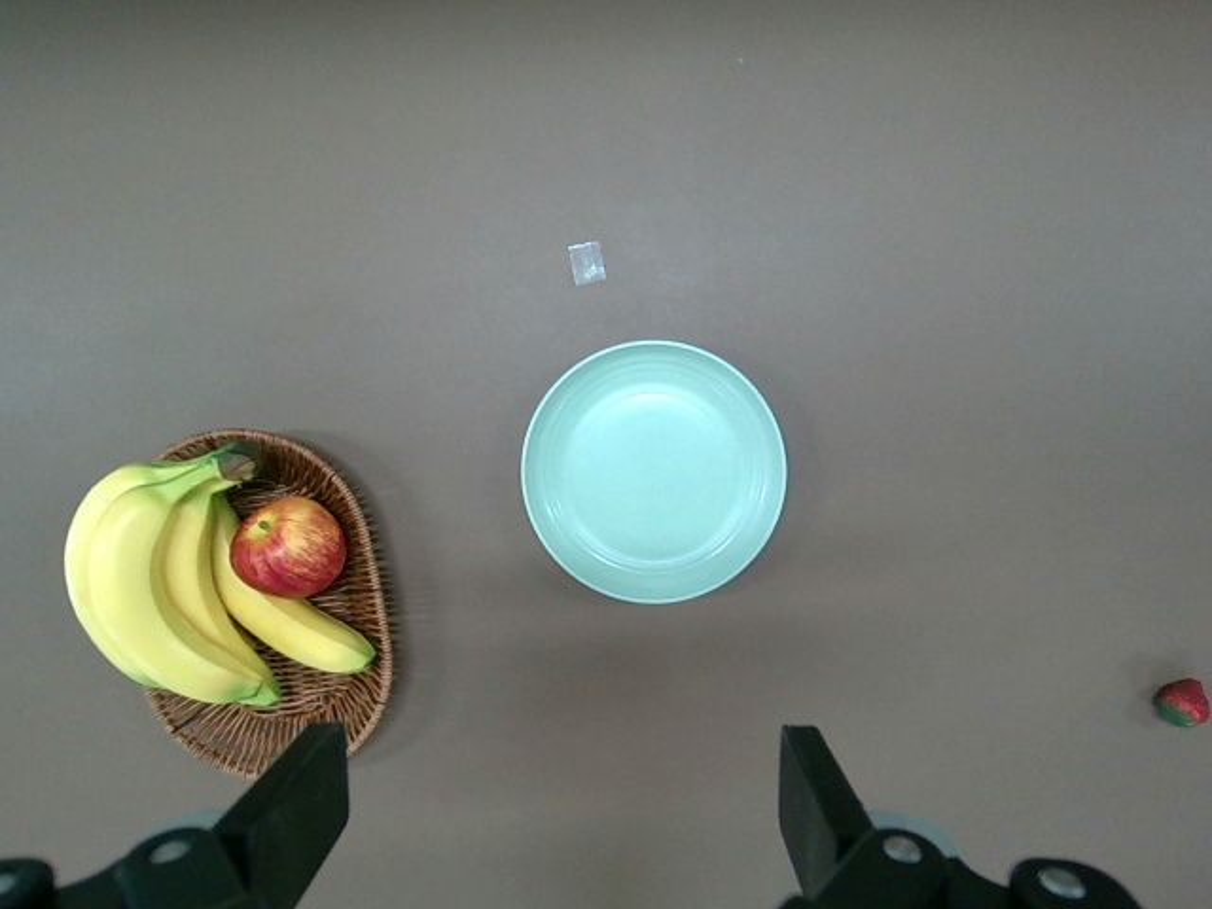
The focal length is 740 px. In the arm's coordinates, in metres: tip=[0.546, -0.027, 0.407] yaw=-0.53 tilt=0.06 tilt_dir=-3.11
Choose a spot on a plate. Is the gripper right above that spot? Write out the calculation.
Plate: pixel (654, 459)
Going straight down, the gripper lands at: (627, 479)
Offset right in the picture ≈ 0.021 m
Offset up in the picture ≈ 0.015 m
Picture right, in the arm's axes = (cos(yaw), sin(yaw)) = (cos(-0.53), sin(-0.53)) = (0.863, -0.506)
Picture up, in the arm's axes = (-sin(yaw), cos(yaw)) = (0.506, 0.863)
Move = offset right * picture right + offset up * picture up = 0.021 * (0.863, -0.506) + 0.015 * (0.506, 0.863) = (0.026, 0.002) m
Goal = tip + move = (0.546, -0.027) + (0.026, 0.002) = (0.572, -0.025) m
Length of the move = sqrt(0.026^2 + 0.002^2) = 0.026 m
Lined up (within 0.02 m)? 0.026 >= 0.02, so no
